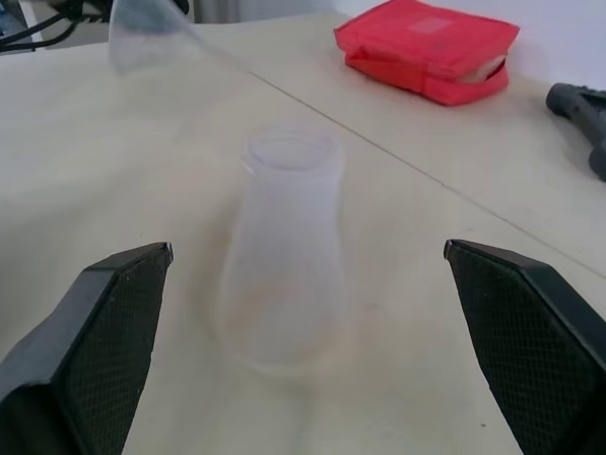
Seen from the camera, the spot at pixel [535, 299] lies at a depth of 68 mm.
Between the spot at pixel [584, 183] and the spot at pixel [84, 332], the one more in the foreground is the spot at pixel [84, 332].
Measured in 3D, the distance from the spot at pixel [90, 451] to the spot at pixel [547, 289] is 79 mm.
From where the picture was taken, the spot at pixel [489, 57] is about 538 mm away.
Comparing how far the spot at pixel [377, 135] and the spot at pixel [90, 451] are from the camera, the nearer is the spot at pixel [90, 451].
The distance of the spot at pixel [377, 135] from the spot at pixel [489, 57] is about 216 mm.
